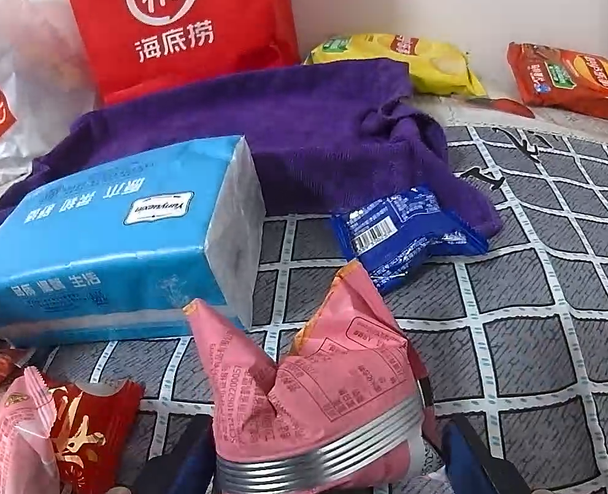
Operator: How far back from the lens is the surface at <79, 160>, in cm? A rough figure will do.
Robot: The surface at <79, 160> sits about 34 centimeters away.
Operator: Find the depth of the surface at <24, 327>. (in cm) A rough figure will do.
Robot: Maybe 16 centimeters.
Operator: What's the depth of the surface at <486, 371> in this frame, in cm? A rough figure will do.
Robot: It's 13 centimeters away.
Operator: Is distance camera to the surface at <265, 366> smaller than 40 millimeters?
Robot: no
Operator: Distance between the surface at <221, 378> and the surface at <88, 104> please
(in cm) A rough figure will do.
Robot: About 46 centimeters.
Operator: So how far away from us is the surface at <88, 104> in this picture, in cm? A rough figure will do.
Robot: Its depth is about 41 centimeters.
